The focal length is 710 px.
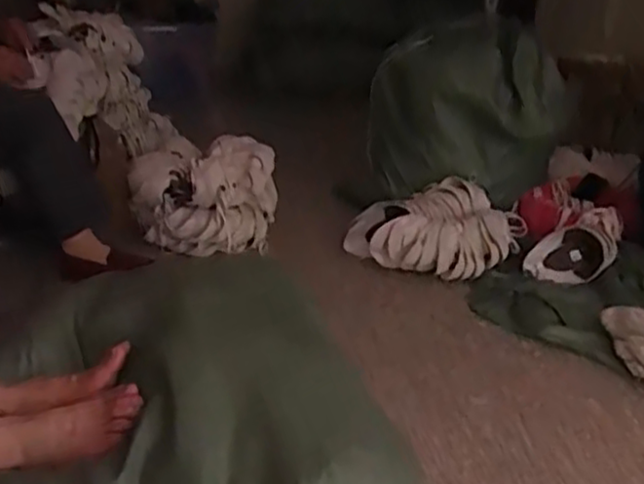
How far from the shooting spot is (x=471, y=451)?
1.228 m

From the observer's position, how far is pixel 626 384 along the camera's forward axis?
1.449 meters

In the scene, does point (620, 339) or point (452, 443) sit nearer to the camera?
point (452, 443)

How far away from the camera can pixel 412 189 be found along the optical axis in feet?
6.444

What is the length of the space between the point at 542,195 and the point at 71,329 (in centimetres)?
148.4

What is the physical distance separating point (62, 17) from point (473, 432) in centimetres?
116.7

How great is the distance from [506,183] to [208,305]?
1199 millimetres

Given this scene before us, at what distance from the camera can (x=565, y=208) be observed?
2.102m

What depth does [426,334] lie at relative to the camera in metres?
1.612

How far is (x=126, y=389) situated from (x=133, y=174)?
0.724m

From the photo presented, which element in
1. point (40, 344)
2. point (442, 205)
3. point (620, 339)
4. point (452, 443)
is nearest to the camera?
point (40, 344)

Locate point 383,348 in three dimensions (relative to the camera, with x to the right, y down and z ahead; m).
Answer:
(0.136, 0.237, 1.589)

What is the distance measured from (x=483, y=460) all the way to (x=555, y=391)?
27.4cm

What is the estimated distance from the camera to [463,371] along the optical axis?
4.909ft

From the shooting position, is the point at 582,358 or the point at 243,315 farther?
the point at 582,358

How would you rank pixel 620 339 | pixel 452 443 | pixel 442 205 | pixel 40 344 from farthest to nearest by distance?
pixel 442 205, pixel 620 339, pixel 452 443, pixel 40 344

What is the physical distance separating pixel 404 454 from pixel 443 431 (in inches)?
17.87

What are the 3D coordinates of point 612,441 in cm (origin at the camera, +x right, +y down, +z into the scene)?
(51.6, 35.4, 128.0)

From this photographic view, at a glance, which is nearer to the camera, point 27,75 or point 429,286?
point 27,75

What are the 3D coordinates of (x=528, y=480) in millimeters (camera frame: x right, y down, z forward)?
(337, 389, 1173)

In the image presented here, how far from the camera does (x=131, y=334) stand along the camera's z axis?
1019 millimetres

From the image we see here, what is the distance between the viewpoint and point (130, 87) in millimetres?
1694

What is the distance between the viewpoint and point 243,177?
5.402 ft
